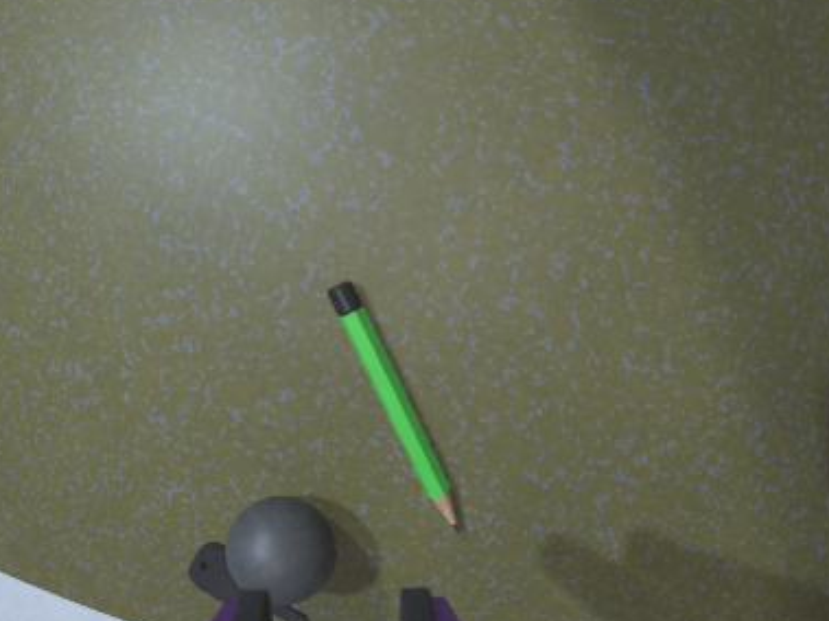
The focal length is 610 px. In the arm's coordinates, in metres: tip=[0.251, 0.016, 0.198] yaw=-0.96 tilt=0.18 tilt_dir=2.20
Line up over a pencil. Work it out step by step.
Pencil: at (392, 396)
Going straight down, the gripper lands at: (399, 424)
Error right in the picture ≈ -0.003 m
Error up in the picture ≈ 0.010 m
Picture right, in the arm's axes = (cos(yaw), sin(yaw)) = (cos(-0.96), sin(-0.96)) = (0.574, -0.819)
Picture up, in the arm's axes = (-sin(yaw), cos(yaw)) = (0.819, 0.574)
Move = error right × picture right + error up × picture up = -0.003 × (0.574, -0.819) + 0.010 × (0.819, 0.574) = (0.006, 0.008) m
Goal = tip + move = (0.251, 0.016) + (0.006, 0.008) = (0.257, 0.024) m
Distance to move = √(0.006² + 0.008²) = 0.010 m
Lined up to begin with (within 0.02 m)? 0.010 < 0.02, so yes
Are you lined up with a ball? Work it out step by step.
Ball: at (281, 549)
Going straight down, the gripper lands at: (399, 424)
Error right in the picture ≈ -0.035 m
Error up in the picture ≈ -0.035 m
Picture right, in the arm's axes = (cos(yaw), sin(yaw)) = (cos(-0.96), sin(-0.96)) = (0.574, -0.819)
Picture up, in the arm's axes = (-sin(yaw), cos(yaw)) = (0.819, 0.574)
Move = error right × picture right + error up × picture up = -0.035 × (0.574, -0.819) + (-0.035) × (0.819, 0.574) = (-0.049, 0.009) m
Goal = tip + move = (0.251, 0.016) + (-0.049, 0.009) = (0.202, 0.025) m
Distance to move = √((-0.049)² + 0.009²) = 0.050 m
Lined up (within 0.02 m)? 0.050 ≥ 0.02, so no
